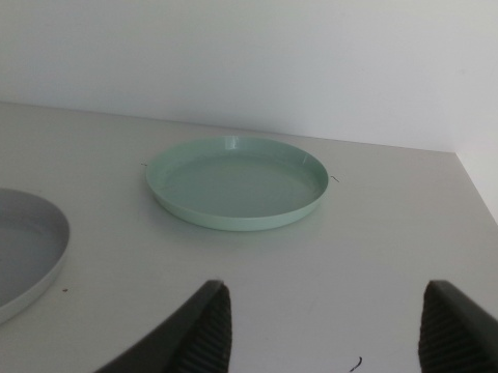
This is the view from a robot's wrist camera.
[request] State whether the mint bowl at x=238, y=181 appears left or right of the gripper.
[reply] left
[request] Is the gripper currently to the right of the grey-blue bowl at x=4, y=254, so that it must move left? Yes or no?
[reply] yes
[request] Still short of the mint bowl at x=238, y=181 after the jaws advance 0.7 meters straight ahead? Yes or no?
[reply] no
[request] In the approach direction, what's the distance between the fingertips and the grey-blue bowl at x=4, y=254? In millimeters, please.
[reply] 219 millimeters
